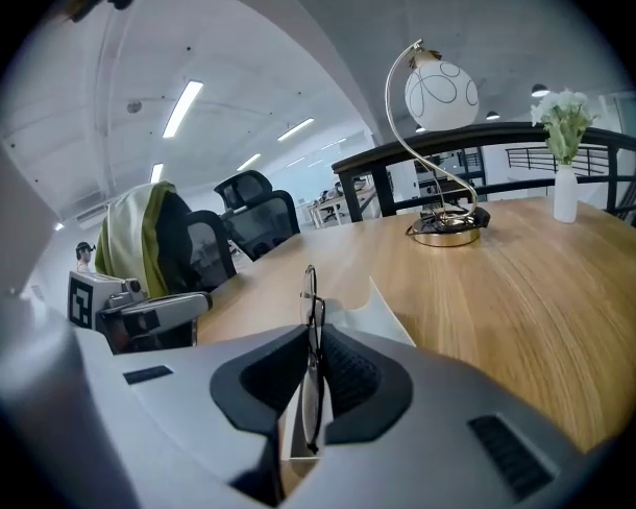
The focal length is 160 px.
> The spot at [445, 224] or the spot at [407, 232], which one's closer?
spot at [445, 224]
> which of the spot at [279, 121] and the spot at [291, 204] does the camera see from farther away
spot at [279, 121]
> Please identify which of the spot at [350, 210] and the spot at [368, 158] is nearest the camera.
spot at [368, 158]
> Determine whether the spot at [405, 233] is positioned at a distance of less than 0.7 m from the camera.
yes
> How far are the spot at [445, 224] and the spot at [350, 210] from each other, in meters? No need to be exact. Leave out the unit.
0.46
